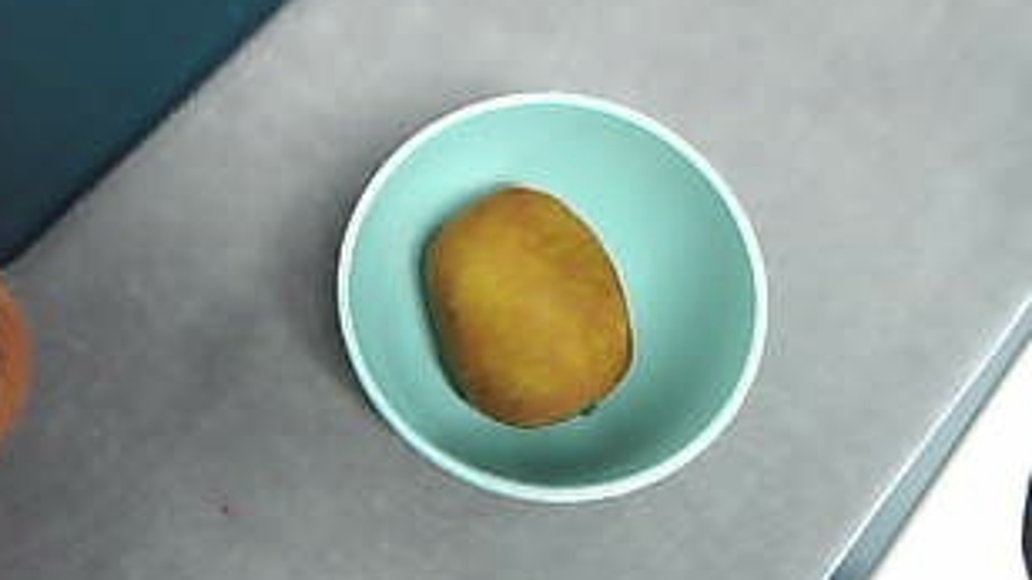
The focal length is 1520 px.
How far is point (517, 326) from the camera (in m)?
0.436
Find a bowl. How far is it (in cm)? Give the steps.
Pixel: (661, 209)
Edge pixels: (340, 298), (765, 298)
Size in pixels = 765 - 340 = 425 px
True size ≈ 12.1 cm
Depth = focal length × true size / size in pixels = 1520 × 12.1 / 425 = 43.3 cm
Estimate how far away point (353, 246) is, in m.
0.431
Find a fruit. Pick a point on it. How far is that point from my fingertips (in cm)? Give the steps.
Where the fingertips would meet: at (479, 510), depth ≈ 12.3 cm
Fruit: at (527, 306), depth ≈ 43.8 cm
Ahead = object depth - fingertip depth = 43.8 - 12.3 = 31.5 cm
Right of the fingertips ≈ 1.6 cm
Down from the fingertips ≈ 1.7 cm
Straight-line distance = √(ahead² + right² + down²) = √(31.5² + 1.6² + 1.7²) = 31.6 cm
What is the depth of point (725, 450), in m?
0.465
